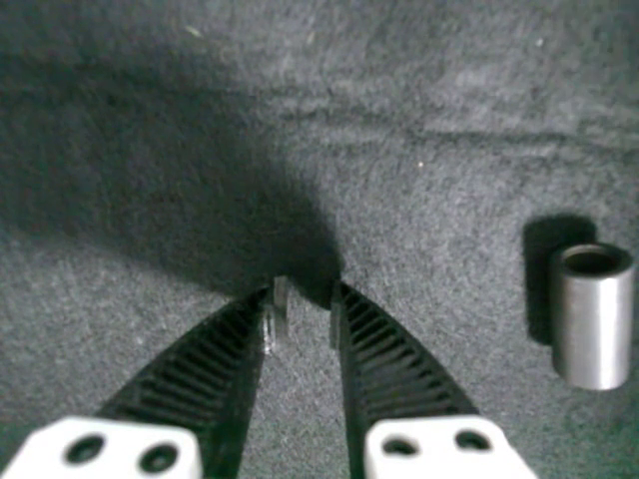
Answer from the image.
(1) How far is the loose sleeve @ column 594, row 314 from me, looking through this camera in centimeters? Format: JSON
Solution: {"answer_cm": 11.1}
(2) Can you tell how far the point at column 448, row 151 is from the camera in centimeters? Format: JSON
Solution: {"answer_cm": 10.8}
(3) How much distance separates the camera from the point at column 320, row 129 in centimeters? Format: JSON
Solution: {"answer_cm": 10.7}
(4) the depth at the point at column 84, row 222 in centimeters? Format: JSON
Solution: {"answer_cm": 11.8}
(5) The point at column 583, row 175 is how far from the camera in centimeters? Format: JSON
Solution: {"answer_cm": 11.1}
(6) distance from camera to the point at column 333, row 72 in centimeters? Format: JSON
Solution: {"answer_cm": 10.2}
